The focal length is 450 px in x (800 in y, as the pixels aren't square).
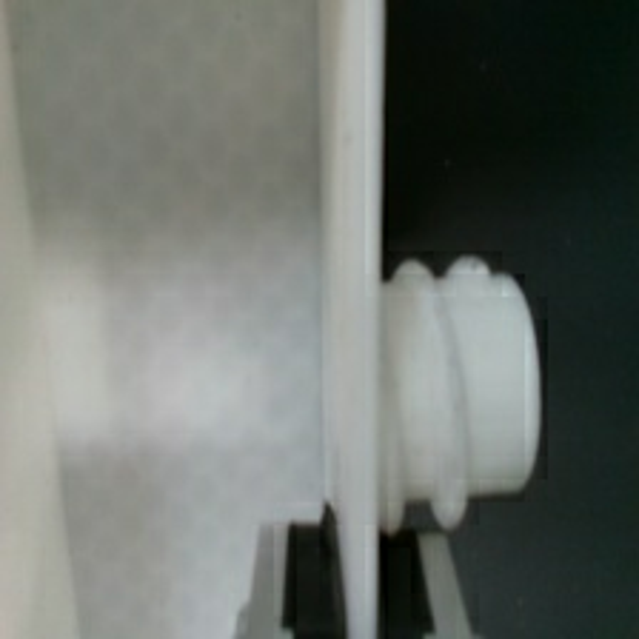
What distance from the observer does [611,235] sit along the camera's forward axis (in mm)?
107

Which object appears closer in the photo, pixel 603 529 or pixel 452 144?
pixel 452 144

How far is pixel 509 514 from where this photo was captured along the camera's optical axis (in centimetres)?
11.7

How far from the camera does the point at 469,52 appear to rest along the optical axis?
0.318 ft

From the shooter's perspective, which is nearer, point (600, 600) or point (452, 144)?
point (452, 144)

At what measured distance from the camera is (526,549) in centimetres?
11.9

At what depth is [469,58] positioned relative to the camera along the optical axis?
9.7 cm

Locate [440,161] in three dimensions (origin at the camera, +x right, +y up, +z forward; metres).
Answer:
(0.026, 0.019, 0.100)

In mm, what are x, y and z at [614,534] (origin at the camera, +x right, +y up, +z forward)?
(78, -33, 121)

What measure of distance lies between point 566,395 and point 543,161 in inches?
1.35

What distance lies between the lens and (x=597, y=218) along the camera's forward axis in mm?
106

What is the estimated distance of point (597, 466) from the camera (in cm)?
11.7

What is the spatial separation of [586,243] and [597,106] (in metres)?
0.018

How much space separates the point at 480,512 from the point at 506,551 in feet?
0.035

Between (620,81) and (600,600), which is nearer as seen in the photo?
(620,81)

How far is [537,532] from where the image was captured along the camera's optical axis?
11.9 cm

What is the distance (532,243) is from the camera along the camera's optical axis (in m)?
0.105

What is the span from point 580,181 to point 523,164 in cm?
1.4

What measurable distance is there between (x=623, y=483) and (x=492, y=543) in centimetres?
3.6

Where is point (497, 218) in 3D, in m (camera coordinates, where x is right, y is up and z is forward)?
(0.040, 0.012, 0.103)

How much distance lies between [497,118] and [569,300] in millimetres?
32
